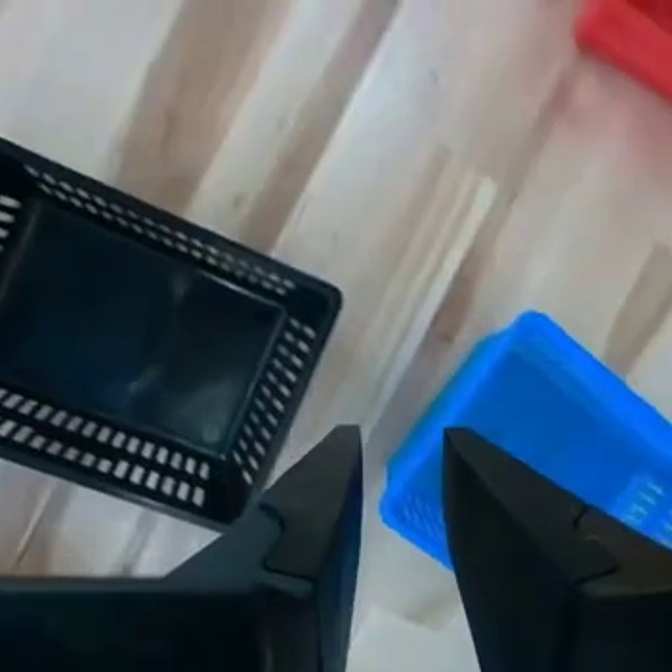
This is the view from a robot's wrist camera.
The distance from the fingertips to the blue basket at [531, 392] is 23.8 cm.
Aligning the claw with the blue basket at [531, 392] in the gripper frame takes 8.4 cm to the right and 8.0 cm down.
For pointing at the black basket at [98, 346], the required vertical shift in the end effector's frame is down.
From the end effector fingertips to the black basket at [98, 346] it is 22.8 cm.
